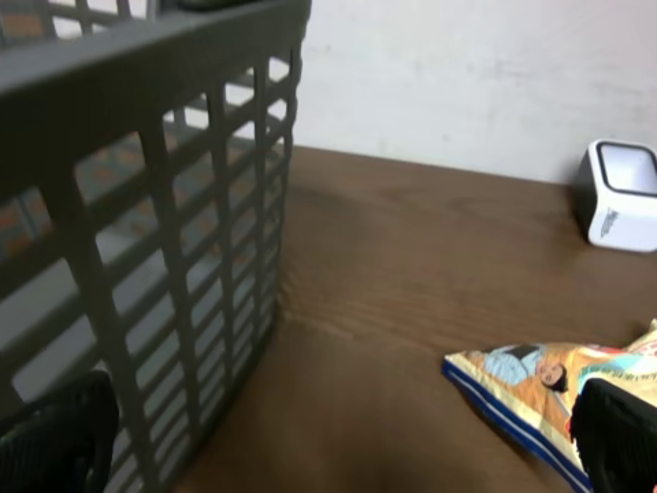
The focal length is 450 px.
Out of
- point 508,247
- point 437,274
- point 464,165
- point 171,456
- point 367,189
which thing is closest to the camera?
point 171,456

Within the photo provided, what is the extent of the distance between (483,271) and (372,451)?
232 mm

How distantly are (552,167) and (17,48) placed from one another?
601mm

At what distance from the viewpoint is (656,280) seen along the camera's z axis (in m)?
0.455

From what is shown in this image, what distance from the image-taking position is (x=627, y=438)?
70 mm

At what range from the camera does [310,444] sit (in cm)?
30.7

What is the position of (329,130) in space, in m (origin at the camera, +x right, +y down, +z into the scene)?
(0.002, -0.166, 0.642)

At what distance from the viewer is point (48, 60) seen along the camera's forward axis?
0.093 m

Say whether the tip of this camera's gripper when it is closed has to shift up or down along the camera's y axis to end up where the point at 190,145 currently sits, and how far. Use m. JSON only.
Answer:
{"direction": "up", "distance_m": 0.068}

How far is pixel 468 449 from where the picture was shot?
12.00 inches

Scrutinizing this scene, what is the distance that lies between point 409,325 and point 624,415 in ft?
1.068

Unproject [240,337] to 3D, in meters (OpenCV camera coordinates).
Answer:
(-0.056, 0.059, 0.291)

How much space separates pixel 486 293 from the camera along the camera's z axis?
430 mm

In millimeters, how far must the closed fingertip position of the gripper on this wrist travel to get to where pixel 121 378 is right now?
110

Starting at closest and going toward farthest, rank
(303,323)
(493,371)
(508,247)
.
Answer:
1. (493,371)
2. (303,323)
3. (508,247)

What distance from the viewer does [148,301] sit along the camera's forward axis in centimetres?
17.3

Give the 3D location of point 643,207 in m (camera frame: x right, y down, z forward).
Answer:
(0.346, -0.043, 0.463)

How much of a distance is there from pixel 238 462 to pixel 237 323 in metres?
0.098

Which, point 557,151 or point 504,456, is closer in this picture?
point 504,456

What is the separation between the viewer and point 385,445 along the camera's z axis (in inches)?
12.07

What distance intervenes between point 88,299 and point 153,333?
0.184 ft

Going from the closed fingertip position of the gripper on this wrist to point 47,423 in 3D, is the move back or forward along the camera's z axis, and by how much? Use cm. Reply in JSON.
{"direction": "back", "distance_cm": 2.5}

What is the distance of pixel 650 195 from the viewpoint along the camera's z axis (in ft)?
1.549

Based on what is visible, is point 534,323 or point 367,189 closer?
point 534,323

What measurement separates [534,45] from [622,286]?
0.984ft

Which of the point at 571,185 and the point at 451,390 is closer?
the point at 451,390

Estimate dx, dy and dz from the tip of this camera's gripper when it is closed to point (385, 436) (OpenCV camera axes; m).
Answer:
(0.035, 0.100, 0.217)
